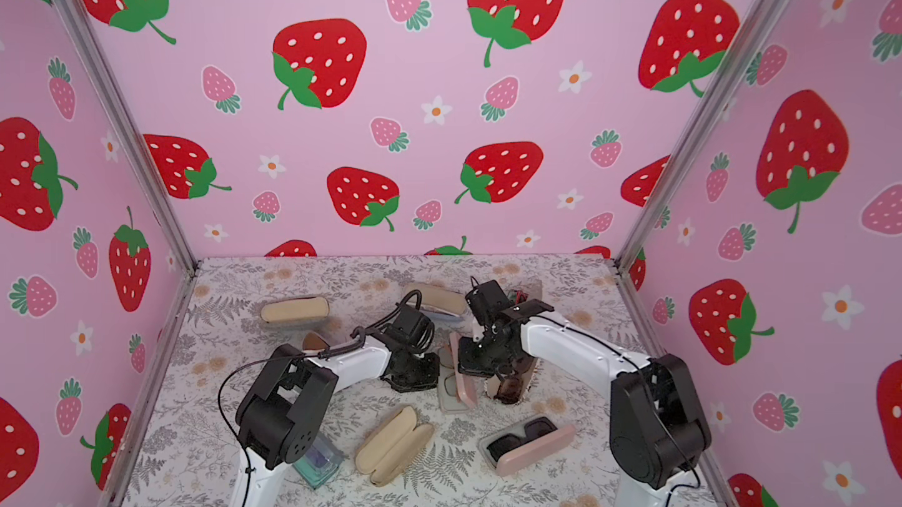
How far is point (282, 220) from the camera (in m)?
1.177
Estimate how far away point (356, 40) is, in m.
0.857
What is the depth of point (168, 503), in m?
0.845
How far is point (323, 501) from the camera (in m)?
0.846
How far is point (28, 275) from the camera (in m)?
0.713
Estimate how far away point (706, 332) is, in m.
0.961
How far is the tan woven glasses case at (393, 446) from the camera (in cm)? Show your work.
Edge pixels: (376, 428), (410, 463)
Actual size ≈ 9.4 cm
Size in the image = √((410 − 376)² + (463 − 428)²) = 49 px
Focal length ≈ 460 px
Distance = focal length × actual size / size in the image = 460 × 9.4 / 49 = 88.2 cm
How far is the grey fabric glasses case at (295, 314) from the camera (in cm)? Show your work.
Edge pixels: (261, 314), (329, 314)
Actual size ≈ 16.6 cm
Size in the image = 329 − 261 = 68 px
Distance = focal length × actual size / size in the image = 460 × 16.6 / 68 = 112.3 cm
